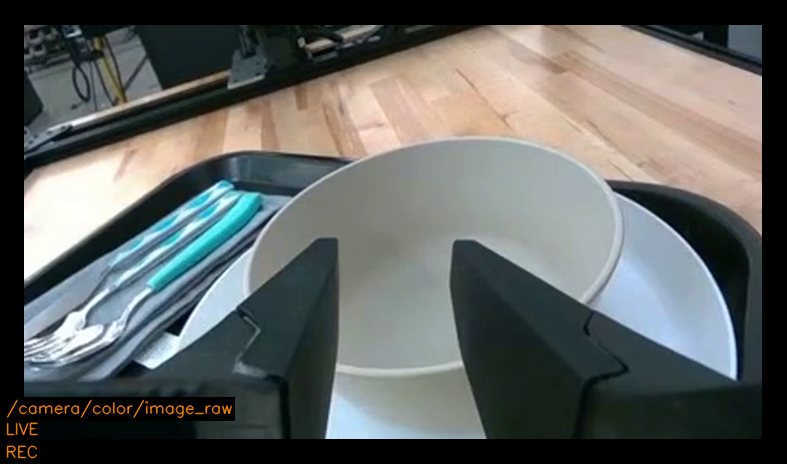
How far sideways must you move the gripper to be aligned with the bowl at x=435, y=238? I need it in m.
right by 0.044 m

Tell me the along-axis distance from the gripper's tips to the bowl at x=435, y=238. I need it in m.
0.206 m

